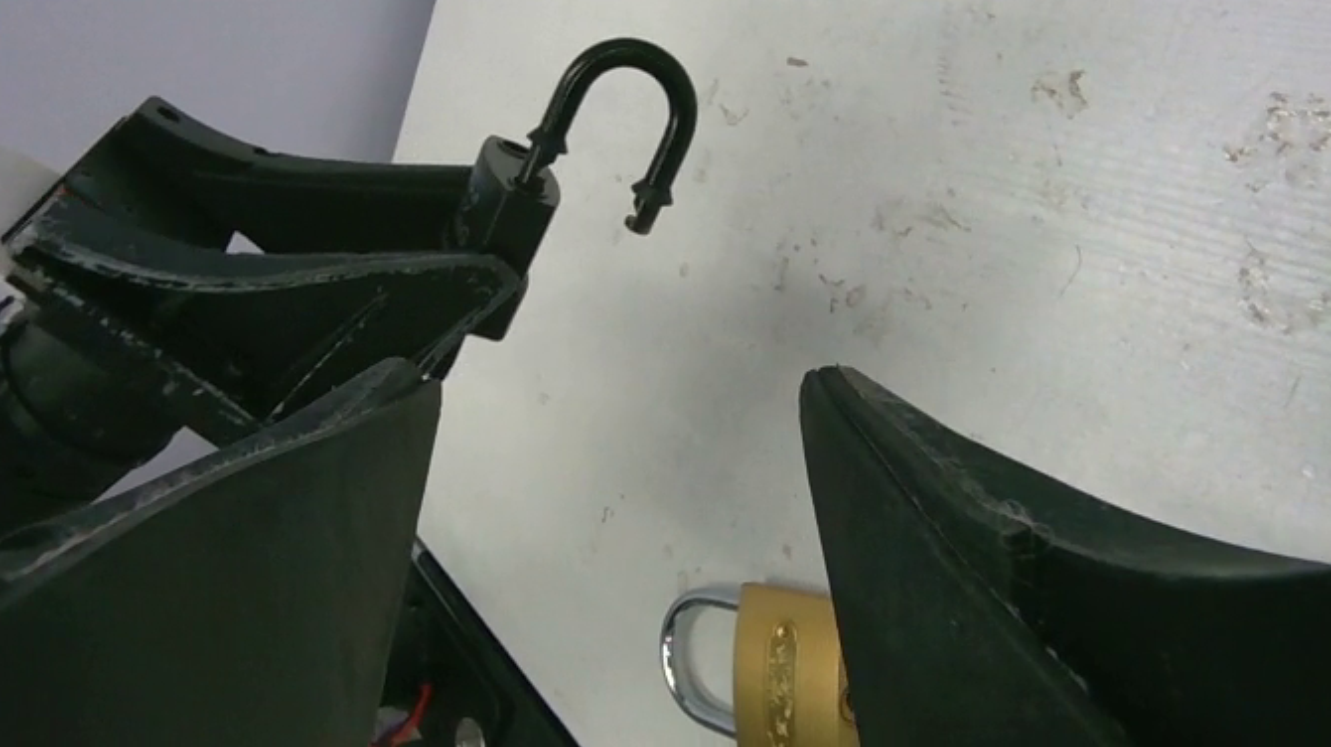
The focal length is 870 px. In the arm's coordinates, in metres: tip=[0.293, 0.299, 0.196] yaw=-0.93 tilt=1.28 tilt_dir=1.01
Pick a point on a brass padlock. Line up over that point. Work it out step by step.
Brass padlock: pixel (793, 708)
Going straight down, the gripper lands at: (1080, 422)
Error right in the image ≈ -0.106 m
Error up in the image ≈ -0.100 m
Image right, in the arm's axes = (cos(yaw), sin(yaw)) = (cos(-0.93), sin(-0.93)) = (0.598, -0.802)
Image up, in the arm's axes = (-sin(yaw), cos(yaw)) = (0.802, 0.598)
Move = error right × image right + error up × image up = -0.106 × (0.598, -0.802) + (-0.100) × (0.802, 0.598) = (-0.144, 0.025) m
Target = tip + move = (0.293, 0.299) + (-0.144, 0.025) = (0.149, 0.324) m
Distance to move = √((-0.144)² + 0.025²) = 0.146 m
Lined up before the move (within 0.02 m)? 0.146 ≥ 0.02, so no
